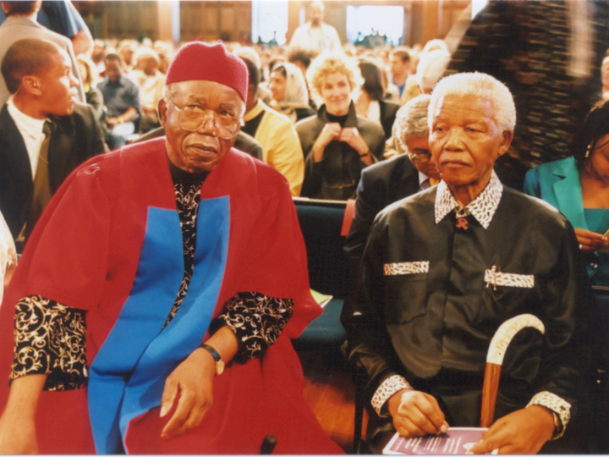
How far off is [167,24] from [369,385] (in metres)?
1.42

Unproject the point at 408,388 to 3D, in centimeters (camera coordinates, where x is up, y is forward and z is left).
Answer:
(-48, 173, -32)

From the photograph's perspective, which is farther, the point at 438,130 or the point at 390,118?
the point at 390,118

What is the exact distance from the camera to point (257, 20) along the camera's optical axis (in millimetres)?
2052

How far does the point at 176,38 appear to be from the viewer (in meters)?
2.00

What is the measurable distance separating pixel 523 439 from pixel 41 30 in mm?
2100

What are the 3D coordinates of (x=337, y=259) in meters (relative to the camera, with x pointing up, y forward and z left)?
(-0.12, 2.14, -0.12)

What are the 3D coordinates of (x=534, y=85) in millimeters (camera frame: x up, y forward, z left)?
(486, 1939, -779)

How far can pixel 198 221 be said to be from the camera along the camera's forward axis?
5.81 ft

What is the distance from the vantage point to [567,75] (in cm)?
197

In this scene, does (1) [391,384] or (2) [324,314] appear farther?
(2) [324,314]

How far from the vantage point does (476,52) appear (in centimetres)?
194

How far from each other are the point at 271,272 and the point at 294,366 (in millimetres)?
342

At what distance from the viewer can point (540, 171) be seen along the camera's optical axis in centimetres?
196

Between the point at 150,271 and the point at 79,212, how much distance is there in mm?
275

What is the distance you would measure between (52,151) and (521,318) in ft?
5.56

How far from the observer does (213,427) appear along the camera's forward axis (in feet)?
5.64

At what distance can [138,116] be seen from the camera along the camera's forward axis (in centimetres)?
227

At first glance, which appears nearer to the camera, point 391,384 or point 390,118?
point 391,384

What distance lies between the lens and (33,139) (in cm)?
209

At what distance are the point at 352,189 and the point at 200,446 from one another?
1.05 metres
